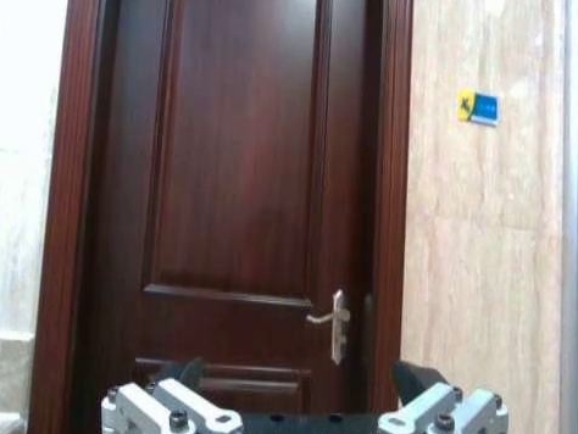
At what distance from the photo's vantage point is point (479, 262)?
1046mm

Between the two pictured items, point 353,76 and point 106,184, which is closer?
point 106,184

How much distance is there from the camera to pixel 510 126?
1114 mm

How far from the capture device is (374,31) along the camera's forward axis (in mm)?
1099

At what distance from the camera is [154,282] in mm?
943

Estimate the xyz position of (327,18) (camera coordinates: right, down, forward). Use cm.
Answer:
(10.6, -41.5, 112.3)

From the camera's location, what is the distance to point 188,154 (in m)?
0.99

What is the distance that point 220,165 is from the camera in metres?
1.01

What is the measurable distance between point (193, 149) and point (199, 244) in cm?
18.1

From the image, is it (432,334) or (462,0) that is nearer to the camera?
(432,334)

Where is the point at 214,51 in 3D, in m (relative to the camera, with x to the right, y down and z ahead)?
(-0.196, -0.324, 1.039)

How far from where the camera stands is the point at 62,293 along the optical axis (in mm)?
793

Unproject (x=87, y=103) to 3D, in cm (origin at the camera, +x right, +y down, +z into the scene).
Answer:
(-43.2, -18.3, 84.0)

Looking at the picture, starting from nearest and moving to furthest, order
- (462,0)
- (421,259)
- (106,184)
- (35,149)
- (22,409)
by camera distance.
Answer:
(22,409), (35,149), (106,184), (421,259), (462,0)

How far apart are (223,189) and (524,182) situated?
82.0cm

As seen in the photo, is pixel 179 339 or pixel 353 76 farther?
pixel 353 76

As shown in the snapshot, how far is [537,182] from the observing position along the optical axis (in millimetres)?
1117

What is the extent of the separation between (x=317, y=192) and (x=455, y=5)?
53.9 cm

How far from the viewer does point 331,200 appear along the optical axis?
3.517ft

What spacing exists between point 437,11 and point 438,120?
226 mm

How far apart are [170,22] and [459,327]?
94.0 centimetres

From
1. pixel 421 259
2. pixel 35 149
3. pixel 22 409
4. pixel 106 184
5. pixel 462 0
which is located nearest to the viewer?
pixel 22 409

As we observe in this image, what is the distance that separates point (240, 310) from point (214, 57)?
0.49 meters
